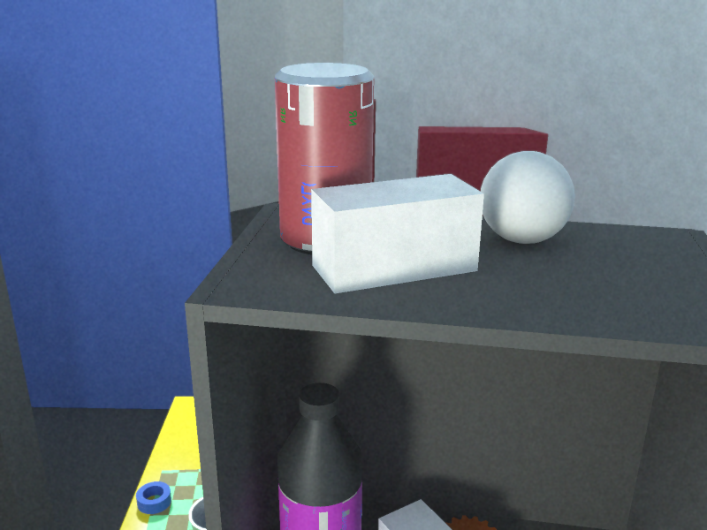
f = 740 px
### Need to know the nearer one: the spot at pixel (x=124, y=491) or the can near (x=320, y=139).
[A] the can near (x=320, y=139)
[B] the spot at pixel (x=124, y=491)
A

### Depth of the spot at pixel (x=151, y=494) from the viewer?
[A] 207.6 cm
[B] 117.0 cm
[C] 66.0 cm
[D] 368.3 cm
B

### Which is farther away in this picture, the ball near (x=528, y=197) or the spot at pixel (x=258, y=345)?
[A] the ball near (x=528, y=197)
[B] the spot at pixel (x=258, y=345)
B

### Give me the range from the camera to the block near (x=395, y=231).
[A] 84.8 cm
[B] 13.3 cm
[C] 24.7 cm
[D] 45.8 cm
D

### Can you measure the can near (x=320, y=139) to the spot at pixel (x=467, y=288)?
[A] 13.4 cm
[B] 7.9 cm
A

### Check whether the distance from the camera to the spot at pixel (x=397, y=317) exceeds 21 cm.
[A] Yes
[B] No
A

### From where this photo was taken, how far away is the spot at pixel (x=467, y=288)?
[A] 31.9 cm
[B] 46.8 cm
B

